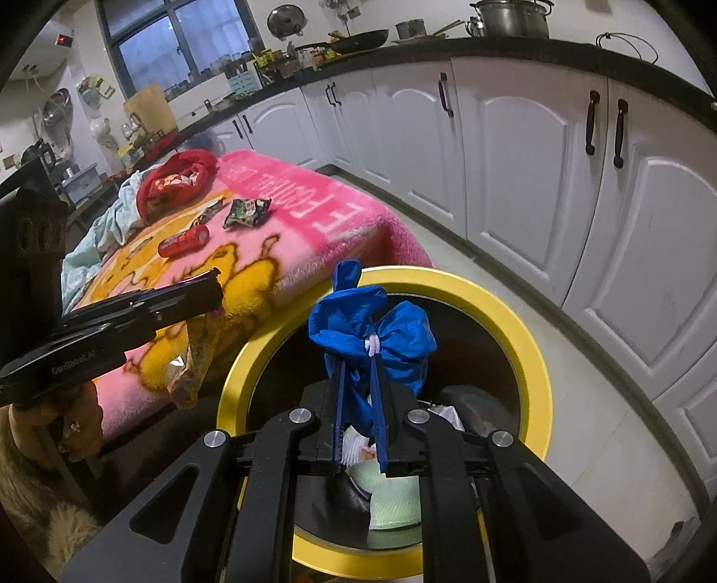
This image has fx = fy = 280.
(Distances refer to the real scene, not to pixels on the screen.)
**Let me check the distance from the point at (x=473, y=266) to the point at (x=524, y=90).**
About 64.1 cm apart.

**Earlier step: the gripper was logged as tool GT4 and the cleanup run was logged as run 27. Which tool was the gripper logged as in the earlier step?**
Tool GT4

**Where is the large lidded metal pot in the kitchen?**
It is on the dark countertop above the white cabinets.

**Length of the straight line joining the wrapper at (x=193, y=359) and the crumpled blue glove at (x=372, y=332)?**
Just about 10.6 cm.

**in the picture how much farther away the point at (x=356, y=87) is than the wrapper at (x=193, y=359)**
Depth difference is 72.7 cm.

**Estimate how far from the lens the crumpled blue glove at (x=372, y=332) is.**
It's roughly 12.7 cm from the lens.

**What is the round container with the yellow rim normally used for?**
It is normally used for holding rubbish.

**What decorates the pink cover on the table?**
It has yellow cartoon animal figures and large pale lettering on it.

